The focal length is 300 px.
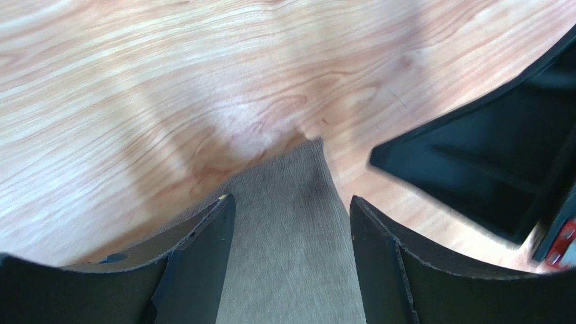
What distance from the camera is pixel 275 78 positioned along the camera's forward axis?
16.5 centimetres

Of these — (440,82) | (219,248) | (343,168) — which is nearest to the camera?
(219,248)

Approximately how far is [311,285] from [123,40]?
174mm

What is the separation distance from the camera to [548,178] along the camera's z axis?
10.6cm

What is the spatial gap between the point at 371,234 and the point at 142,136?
0.112 m

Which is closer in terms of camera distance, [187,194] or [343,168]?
[187,194]

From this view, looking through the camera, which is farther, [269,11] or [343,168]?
[343,168]

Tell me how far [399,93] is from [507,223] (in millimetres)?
110

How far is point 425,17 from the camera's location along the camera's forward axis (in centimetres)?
20.1

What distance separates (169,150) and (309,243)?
10.2 cm

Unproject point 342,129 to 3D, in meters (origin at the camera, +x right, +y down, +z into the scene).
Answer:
(0.035, -0.020, 0.188)

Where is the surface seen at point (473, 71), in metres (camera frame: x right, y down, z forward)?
(0.144, -0.070, 0.229)

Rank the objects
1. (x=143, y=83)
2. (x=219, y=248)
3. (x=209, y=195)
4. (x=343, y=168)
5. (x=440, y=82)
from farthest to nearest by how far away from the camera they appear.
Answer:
(x=440, y=82)
(x=343, y=168)
(x=209, y=195)
(x=143, y=83)
(x=219, y=248)

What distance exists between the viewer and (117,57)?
5.28 inches

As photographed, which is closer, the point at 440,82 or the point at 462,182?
the point at 462,182

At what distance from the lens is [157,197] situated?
5.91 inches

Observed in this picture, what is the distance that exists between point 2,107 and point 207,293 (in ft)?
0.363

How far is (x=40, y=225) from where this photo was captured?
132mm

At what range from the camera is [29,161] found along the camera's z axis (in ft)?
0.417

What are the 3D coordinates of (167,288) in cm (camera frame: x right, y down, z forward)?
(-2.8, 2.9, 7.0)

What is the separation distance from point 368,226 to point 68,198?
0.131m

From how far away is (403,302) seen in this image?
2.94 inches

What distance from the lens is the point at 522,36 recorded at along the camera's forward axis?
0.809 ft
